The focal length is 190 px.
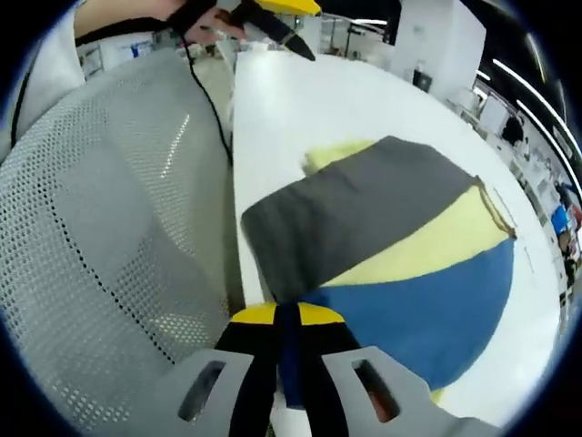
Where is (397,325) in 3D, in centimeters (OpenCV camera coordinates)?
(7.7, 7.5, 10.5)

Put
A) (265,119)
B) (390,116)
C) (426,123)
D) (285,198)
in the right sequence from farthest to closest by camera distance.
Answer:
(426,123) > (390,116) > (265,119) > (285,198)

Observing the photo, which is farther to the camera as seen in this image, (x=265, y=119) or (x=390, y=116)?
(x=390, y=116)

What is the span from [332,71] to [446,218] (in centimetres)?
78.0

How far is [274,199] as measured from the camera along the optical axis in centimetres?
16.6

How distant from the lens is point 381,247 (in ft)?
0.419

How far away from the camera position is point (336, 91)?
414 millimetres

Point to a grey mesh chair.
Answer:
(100,237)

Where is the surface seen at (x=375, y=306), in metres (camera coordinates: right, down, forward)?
(0.060, 0.060, 0.114)

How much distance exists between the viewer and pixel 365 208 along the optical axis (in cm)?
15.0

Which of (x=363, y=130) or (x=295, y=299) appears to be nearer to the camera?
(x=295, y=299)

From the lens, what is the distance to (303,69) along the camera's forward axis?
587 millimetres

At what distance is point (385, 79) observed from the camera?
75.2cm

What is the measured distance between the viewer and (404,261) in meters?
0.136

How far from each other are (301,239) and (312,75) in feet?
2.122

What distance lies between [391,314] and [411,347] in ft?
0.105

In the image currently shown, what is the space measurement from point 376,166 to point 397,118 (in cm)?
29.3

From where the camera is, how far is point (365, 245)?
0.128 m
